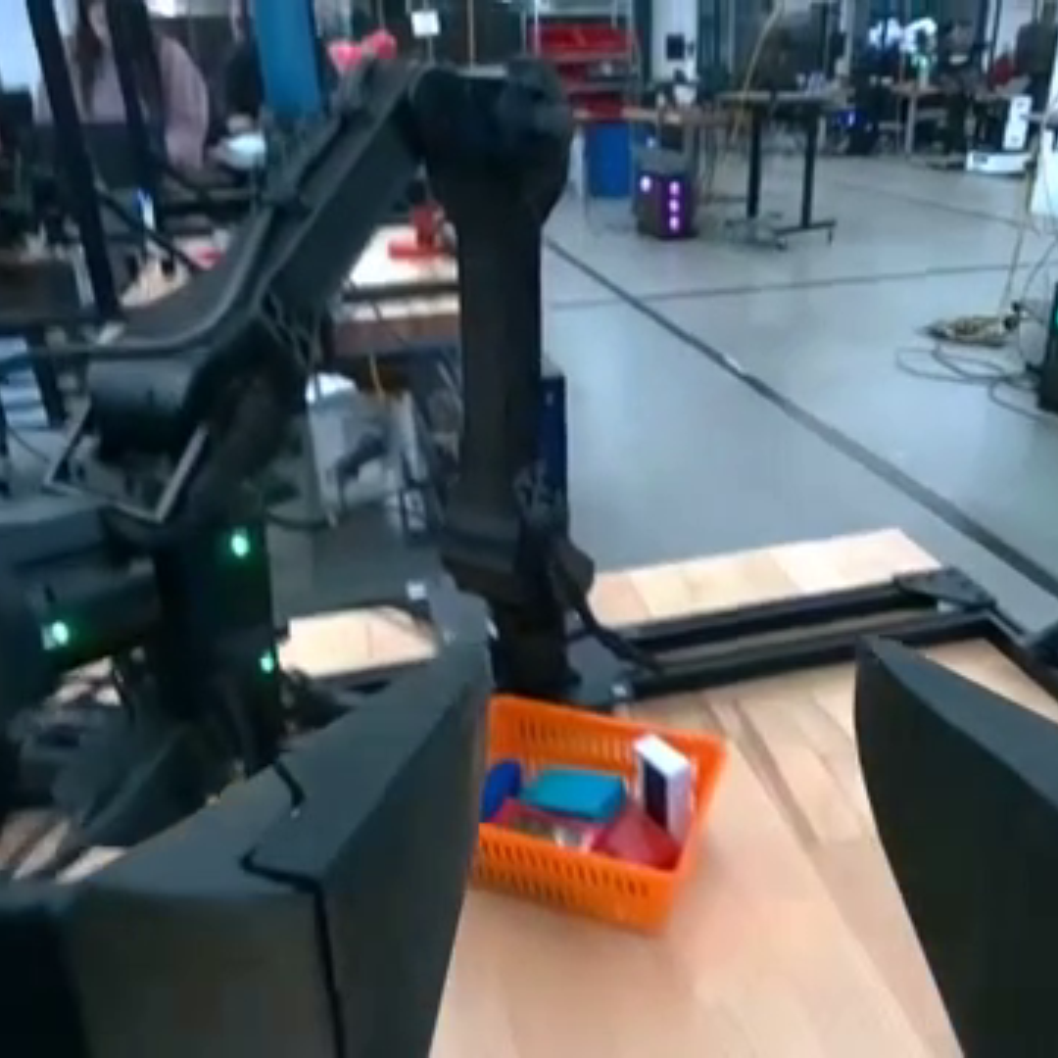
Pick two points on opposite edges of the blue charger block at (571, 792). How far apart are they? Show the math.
Real size ≈ 6.1 cm
Edge pixels: (526, 785), (624, 801)
Apparent size = sqrt((624 - 526)^2 + (801 - 785)^2) = 99 px
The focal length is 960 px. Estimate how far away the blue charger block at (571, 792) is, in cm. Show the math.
Distance = focal length * real size / apparent size = 960 * 6.1 / 99 = 59.2 cm
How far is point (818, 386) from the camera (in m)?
3.89
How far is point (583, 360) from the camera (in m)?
4.32
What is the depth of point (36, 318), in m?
1.71
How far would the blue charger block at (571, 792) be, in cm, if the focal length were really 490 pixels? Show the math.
Distance = focal length * real size / apparent size = 490 * 6.1 / 99 = 30.2 cm
